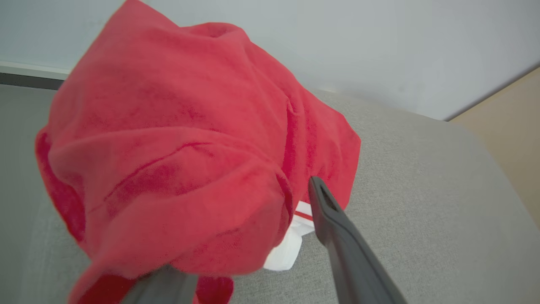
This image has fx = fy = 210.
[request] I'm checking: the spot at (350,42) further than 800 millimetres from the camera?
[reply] no
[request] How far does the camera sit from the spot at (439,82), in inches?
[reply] The spot at (439,82) sits about 25.3 inches away.
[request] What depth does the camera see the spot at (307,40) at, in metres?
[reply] Approximately 0.477 metres.
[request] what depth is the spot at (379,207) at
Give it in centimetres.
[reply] I'd say 24.0 centimetres.
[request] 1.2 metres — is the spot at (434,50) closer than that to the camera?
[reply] yes
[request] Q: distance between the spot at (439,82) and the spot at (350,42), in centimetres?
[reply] roughly 38.0 centimetres
